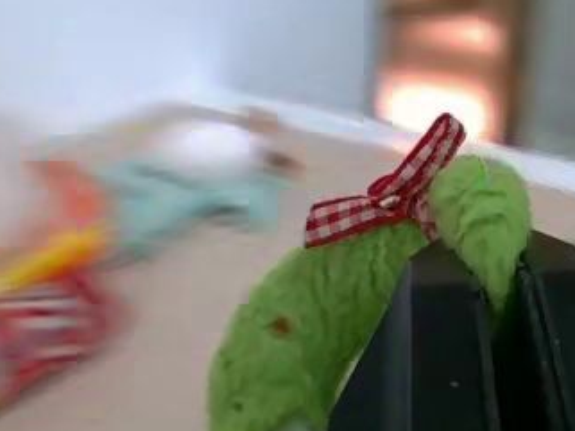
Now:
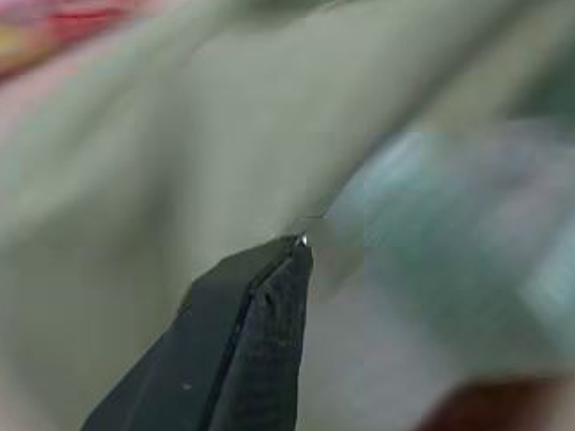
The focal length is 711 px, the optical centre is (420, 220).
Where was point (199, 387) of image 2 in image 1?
on the gripper
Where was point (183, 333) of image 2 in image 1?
on the gripper
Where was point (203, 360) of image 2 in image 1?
on the gripper
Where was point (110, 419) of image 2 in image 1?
on the gripper
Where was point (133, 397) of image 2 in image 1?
on the gripper
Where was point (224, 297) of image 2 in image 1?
on the gripper
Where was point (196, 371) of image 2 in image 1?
on the gripper
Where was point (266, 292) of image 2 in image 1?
on the gripper
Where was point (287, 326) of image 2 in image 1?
on the gripper
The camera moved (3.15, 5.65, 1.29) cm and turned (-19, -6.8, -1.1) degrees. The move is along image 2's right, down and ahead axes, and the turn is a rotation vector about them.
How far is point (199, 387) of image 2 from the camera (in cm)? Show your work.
In image 1: it moves with the camera, so can't triangulate
Depth ≈ 6.5 cm
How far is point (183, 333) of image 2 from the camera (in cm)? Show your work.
In image 1: it moves with the camera, so can't triangulate
Depth ≈ 7.2 cm
